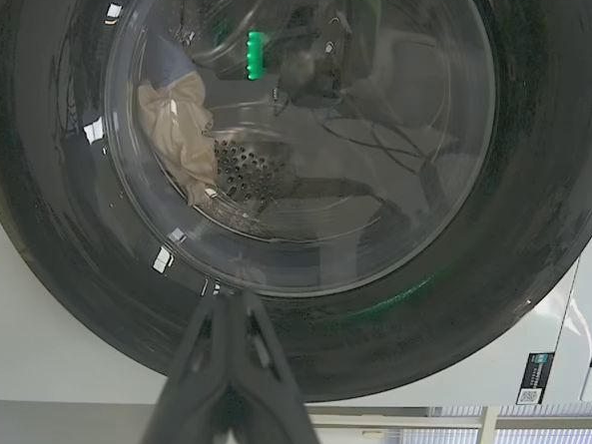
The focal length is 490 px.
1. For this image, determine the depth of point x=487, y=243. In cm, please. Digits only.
38.6
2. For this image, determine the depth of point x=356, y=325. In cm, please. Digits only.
41.4
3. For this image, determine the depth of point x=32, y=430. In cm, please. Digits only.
77.6
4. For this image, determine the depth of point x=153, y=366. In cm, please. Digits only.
42.4
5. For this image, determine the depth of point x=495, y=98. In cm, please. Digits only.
35.9
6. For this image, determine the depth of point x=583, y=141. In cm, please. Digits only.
33.8
